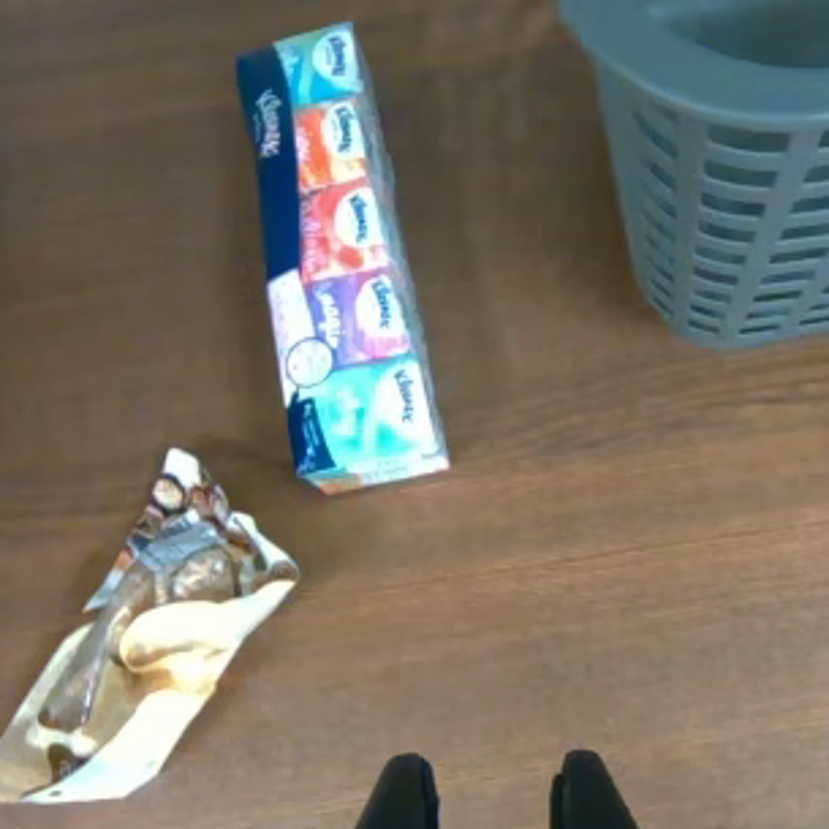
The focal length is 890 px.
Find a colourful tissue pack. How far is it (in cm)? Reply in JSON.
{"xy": [341, 297], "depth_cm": 47.0}
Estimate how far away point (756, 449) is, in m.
0.493
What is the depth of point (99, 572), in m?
0.499
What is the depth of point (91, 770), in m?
0.416
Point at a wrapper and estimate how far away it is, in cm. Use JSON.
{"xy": [197, 583], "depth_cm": 44.4}
